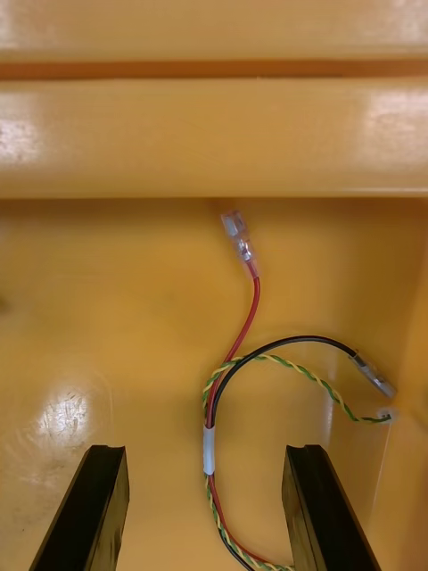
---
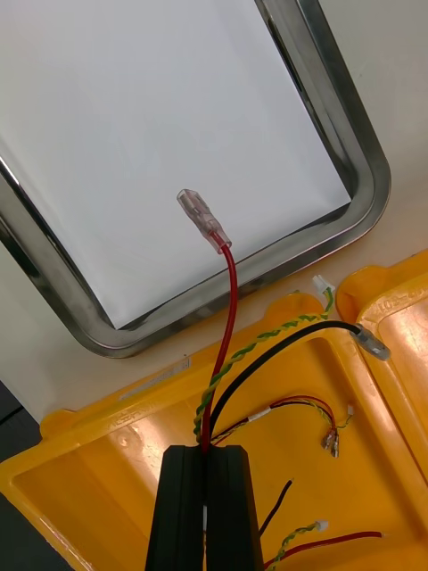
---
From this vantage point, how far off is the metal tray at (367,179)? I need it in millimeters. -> ~234 mm
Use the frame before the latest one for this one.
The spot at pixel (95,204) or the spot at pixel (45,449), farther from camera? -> the spot at pixel (45,449)
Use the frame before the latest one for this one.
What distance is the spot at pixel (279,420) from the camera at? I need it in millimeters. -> ~140 mm
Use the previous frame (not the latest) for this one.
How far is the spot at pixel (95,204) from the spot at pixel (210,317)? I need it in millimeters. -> ~54 mm
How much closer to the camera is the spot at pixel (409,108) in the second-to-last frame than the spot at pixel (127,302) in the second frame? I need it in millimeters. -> 249 mm
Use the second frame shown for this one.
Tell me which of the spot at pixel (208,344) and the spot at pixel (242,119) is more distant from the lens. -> the spot at pixel (208,344)
